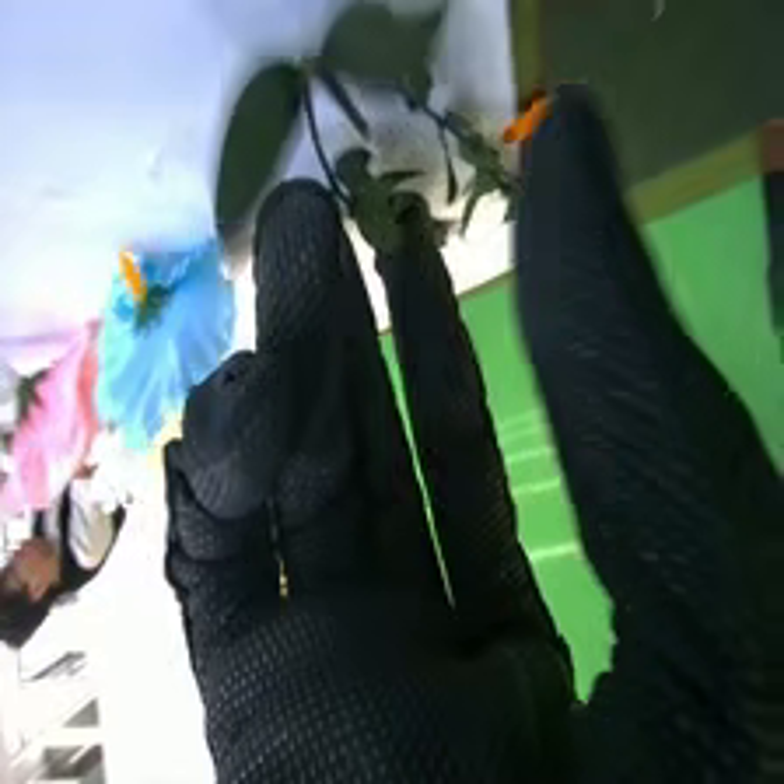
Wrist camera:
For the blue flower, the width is four centimetres.
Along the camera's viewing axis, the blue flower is eleven centimetres out.
